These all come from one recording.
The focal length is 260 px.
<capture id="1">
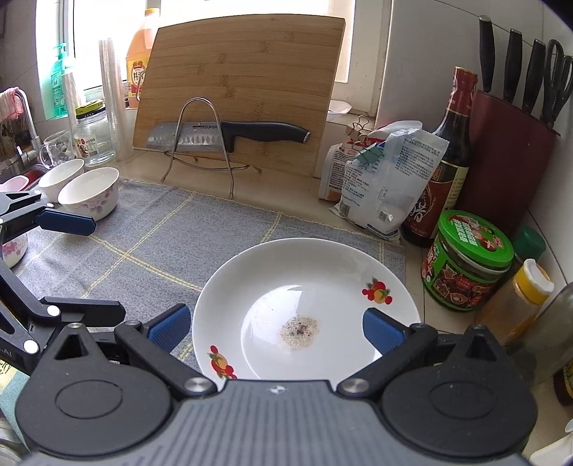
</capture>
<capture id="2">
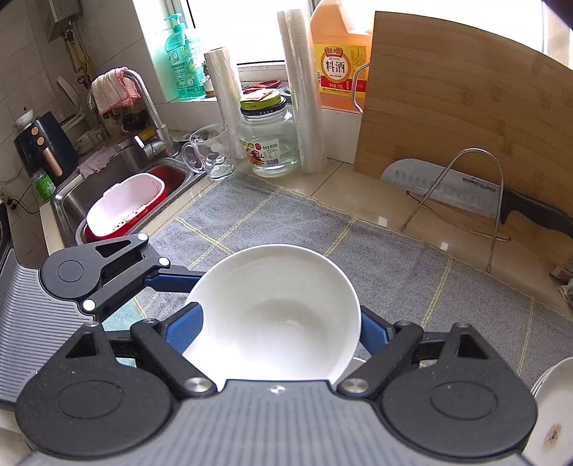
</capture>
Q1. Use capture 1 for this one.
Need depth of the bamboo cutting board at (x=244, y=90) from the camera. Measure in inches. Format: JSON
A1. {"answer_in": 13.7}

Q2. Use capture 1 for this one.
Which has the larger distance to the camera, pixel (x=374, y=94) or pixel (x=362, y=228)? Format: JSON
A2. {"answer": "pixel (x=374, y=94)"}

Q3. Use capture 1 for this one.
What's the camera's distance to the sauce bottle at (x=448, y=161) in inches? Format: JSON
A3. {"answer_in": 10.0}

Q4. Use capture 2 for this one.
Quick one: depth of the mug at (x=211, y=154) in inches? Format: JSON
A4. {"answer_in": 18.9}

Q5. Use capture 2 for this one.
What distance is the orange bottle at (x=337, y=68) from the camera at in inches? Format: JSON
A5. {"answer_in": 14.4}

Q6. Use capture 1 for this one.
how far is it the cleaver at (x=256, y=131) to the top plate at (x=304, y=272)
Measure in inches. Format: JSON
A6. {"answer_in": 8.2}

